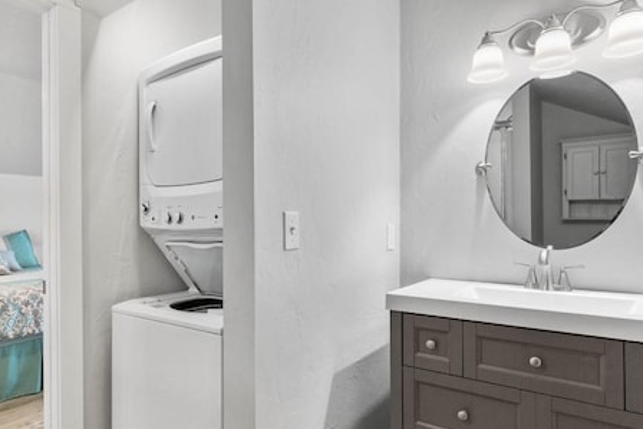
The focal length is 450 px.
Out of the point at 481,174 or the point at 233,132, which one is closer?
the point at 233,132

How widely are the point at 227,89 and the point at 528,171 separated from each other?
1272 mm

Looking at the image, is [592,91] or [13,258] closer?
[592,91]

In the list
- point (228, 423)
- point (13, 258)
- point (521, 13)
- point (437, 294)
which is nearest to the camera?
point (228, 423)

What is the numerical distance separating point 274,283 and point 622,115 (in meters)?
1.40

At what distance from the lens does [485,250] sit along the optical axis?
1.94 metres

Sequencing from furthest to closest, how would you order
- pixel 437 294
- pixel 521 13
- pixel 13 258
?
pixel 13 258
pixel 521 13
pixel 437 294

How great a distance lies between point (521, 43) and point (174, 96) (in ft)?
4.67

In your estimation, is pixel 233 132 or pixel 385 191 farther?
pixel 385 191

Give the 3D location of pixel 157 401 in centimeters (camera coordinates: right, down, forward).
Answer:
(-59, 67, 157)

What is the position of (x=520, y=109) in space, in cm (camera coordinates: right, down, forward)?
(81, -43, 188)

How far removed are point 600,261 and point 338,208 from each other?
3.31ft

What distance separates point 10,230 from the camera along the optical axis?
178 inches

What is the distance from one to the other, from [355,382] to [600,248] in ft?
3.44

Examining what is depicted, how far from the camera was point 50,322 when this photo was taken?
1.71 metres

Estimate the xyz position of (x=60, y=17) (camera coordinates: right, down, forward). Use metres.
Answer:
(-1.00, -0.75, 1.71)

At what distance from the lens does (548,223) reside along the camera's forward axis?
5.99 feet

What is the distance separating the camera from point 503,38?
6.28ft

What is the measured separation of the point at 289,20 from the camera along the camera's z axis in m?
1.36

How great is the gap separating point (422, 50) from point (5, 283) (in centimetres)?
338

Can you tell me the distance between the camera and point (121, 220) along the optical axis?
1.97 m

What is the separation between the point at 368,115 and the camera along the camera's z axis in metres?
1.85

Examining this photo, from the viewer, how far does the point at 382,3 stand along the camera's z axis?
1966 mm
